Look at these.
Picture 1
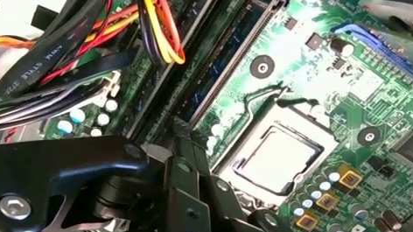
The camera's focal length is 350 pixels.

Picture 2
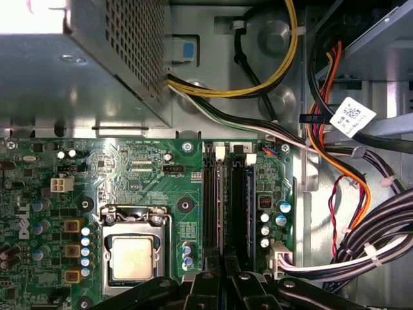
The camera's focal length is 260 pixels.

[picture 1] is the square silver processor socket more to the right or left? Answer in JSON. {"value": "right"}
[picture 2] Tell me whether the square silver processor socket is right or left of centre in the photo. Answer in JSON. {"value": "left"}
